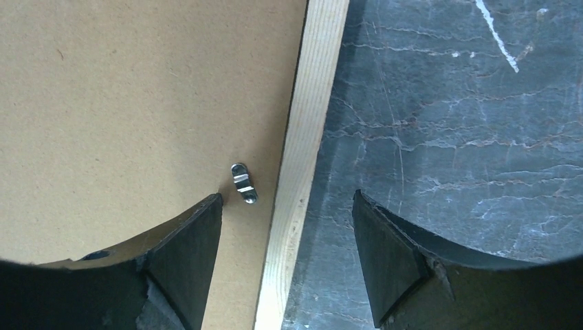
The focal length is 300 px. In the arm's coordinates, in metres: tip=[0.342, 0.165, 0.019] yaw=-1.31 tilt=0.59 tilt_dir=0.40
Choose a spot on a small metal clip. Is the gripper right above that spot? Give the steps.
Small metal clip: pixel (239, 171)
Spot straight below the gripper: (287, 196)
Gap right in the image ~ -0.026 m
Gap up in the image ~ 0.011 m
Image right, in the arm's axes = (cos(yaw), sin(yaw)) = (cos(-1.31), sin(-1.31)) = (0.258, -0.966)
Image up, in the arm's axes = (-sin(yaw), cos(yaw)) = (0.966, 0.258)
Move = gap right * image right + gap up * image up = -0.026 * (0.258, -0.966) + 0.011 * (0.966, 0.258) = (0.004, 0.028) m
Goal = tip + move = (0.342, 0.165) + (0.004, 0.028) = (0.346, 0.193) m
Distance to move = sqrt(0.004**2 + 0.028**2) = 0.028 m
Lined up (within 0.02 m)? 0.028 >= 0.02, so no
